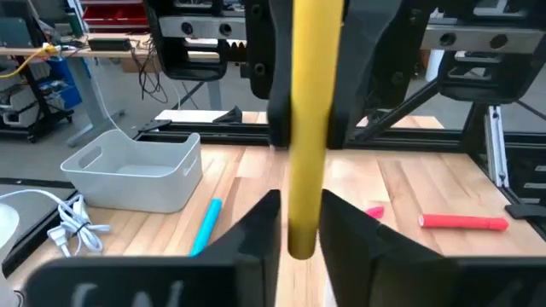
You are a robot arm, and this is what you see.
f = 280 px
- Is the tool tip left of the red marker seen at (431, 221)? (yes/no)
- yes
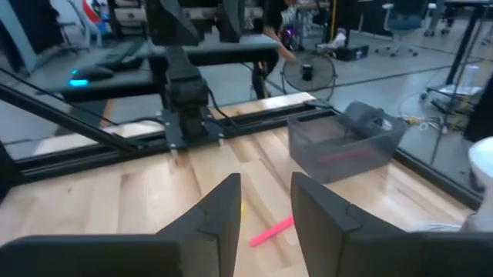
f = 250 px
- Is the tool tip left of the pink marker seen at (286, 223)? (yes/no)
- yes
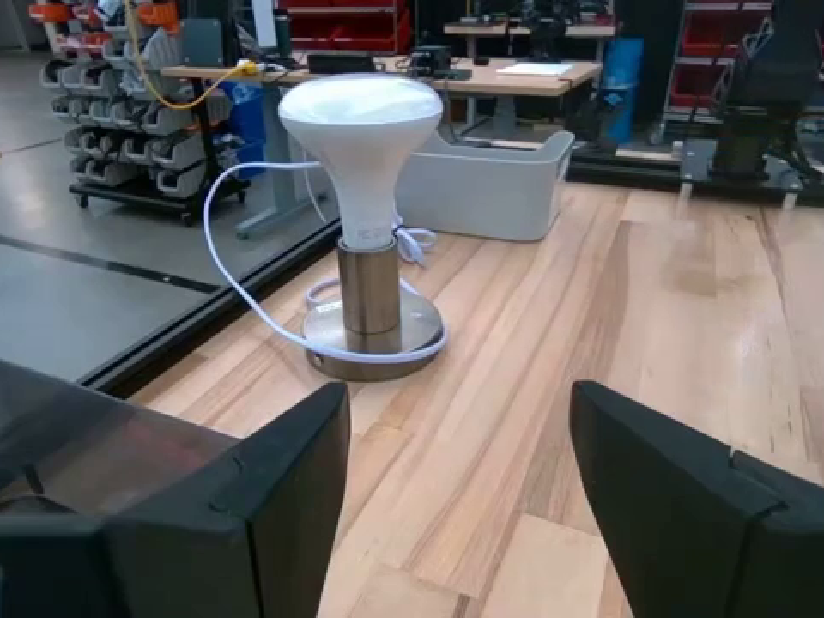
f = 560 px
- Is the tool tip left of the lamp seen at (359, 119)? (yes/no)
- no
